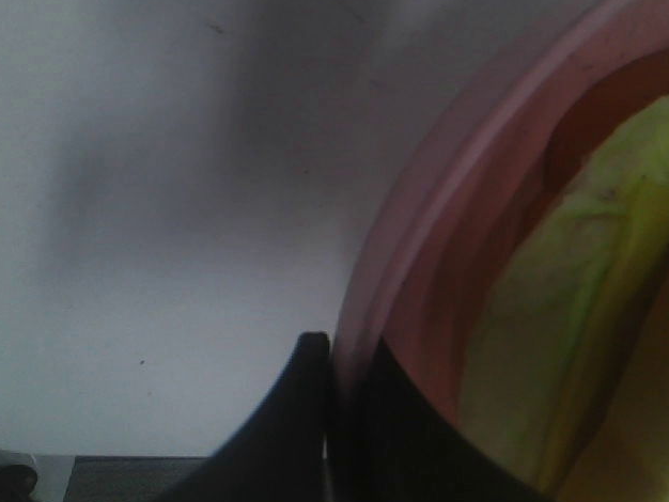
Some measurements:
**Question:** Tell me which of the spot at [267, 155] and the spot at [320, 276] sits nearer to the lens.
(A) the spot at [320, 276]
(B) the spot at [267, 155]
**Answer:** B

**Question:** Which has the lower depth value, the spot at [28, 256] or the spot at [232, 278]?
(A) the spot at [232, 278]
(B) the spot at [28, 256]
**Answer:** B

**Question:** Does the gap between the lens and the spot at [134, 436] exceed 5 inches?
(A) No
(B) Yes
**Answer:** B

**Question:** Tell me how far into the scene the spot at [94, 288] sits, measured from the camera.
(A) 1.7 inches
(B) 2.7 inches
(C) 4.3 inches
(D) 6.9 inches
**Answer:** D

